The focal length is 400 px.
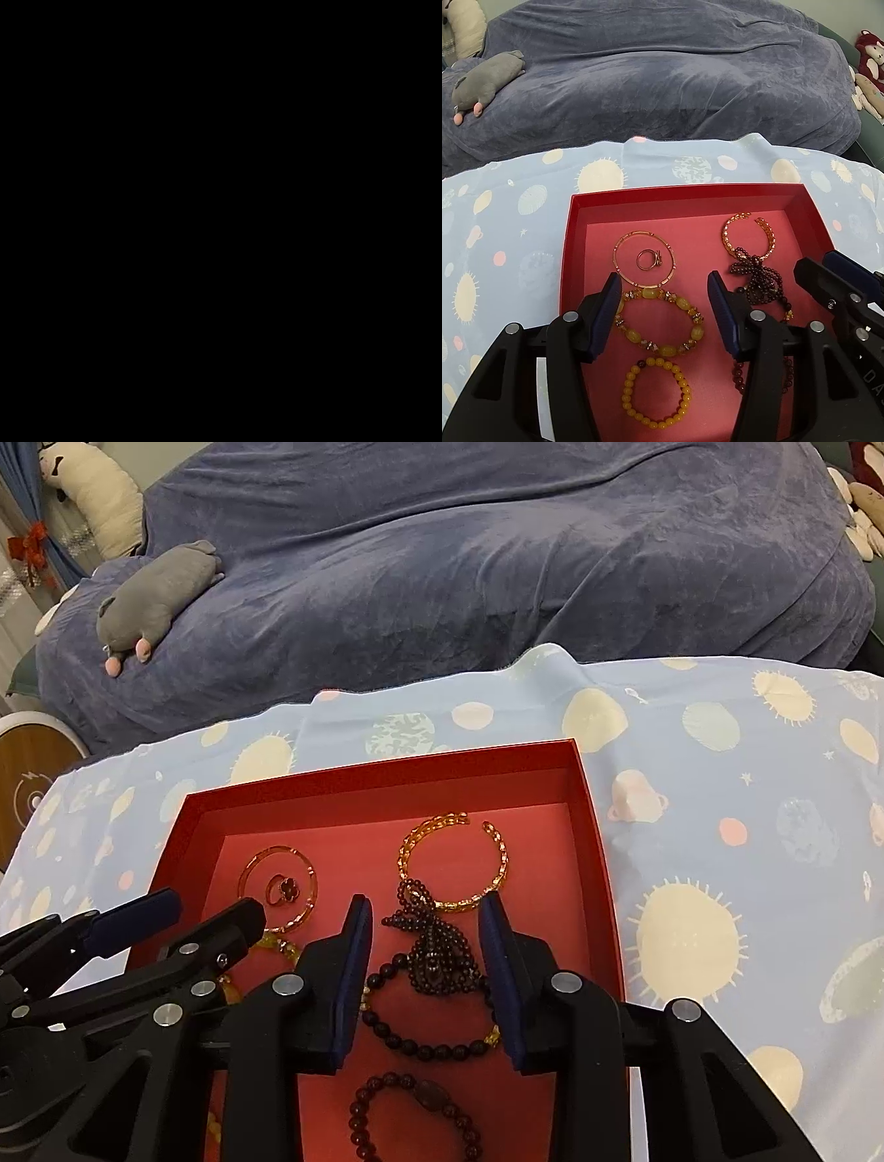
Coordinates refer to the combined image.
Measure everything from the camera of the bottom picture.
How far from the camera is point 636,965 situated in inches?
6.25

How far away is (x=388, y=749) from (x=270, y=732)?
119mm

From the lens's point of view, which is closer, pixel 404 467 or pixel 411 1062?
pixel 411 1062

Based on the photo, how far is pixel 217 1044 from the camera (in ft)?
0.186

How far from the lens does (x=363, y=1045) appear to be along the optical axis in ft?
0.545

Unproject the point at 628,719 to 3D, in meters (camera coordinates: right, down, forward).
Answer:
(0.123, -0.054, 0.244)

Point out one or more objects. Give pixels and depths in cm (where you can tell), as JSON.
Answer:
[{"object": "thin gold bangle", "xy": [281, 887]}, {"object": "open gold cuff", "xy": [455, 862], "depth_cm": 21.6}, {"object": "red tray", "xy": [382, 776], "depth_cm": 21.4}, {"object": "dark red bracelet", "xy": [416, 1135]}, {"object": "dark bead string", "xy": [435, 950]}, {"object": "grey plush toy", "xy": [159, 596], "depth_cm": 73.6}]

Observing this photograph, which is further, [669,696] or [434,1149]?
[669,696]

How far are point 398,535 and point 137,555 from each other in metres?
1.179

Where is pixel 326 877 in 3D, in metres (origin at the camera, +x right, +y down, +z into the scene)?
(-0.067, 0.044, 0.228)

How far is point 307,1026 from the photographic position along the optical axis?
6.5 centimetres

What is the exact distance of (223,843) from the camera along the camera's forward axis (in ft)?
0.856

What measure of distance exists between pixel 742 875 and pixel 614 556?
62.4 cm

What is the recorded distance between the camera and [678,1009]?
0.063 metres

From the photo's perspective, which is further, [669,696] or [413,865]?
[669,696]

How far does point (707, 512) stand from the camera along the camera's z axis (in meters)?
0.559

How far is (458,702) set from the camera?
0.296 m

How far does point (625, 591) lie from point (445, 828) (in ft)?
2.032
